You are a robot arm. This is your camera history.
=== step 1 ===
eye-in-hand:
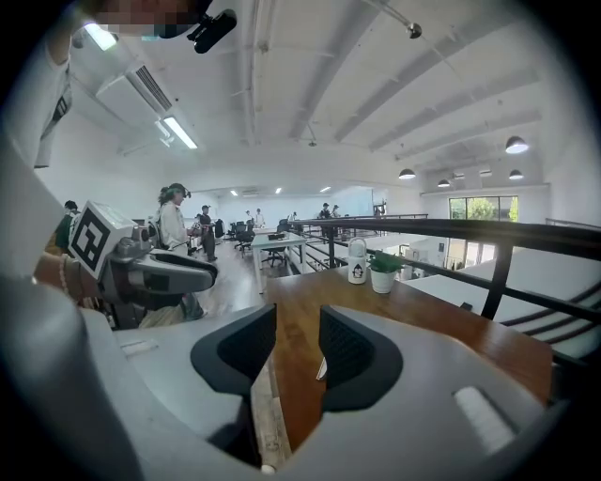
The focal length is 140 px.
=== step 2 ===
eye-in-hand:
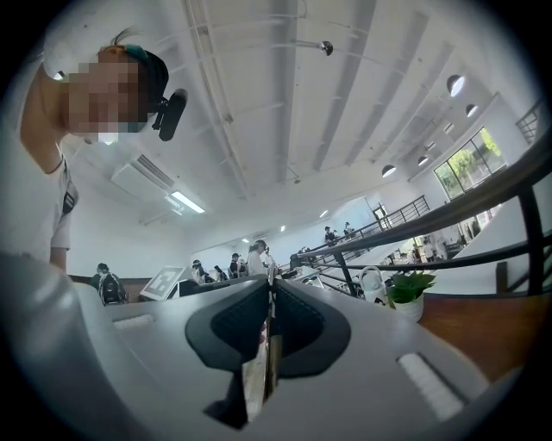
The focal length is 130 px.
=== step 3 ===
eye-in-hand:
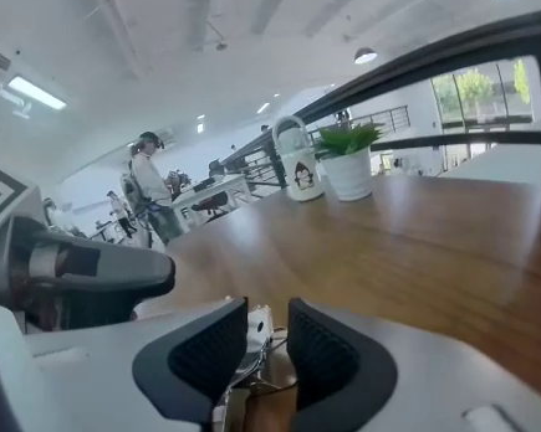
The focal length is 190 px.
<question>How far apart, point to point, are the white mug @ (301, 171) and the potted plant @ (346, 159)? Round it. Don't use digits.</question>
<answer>Thirteen centimetres</answer>
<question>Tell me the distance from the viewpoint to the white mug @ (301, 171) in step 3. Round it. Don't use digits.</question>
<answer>Forty-four centimetres</answer>
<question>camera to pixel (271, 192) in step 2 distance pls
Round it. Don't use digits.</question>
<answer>Four hundred twenty centimetres</answer>
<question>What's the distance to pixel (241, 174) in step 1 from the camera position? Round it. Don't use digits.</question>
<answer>Three hundred fifty-six centimetres</answer>
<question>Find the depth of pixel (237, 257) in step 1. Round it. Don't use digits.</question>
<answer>Four hundred five centimetres</answer>
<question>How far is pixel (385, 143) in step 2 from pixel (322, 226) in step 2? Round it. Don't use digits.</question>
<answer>Three hundred sixty-seven centimetres</answer>
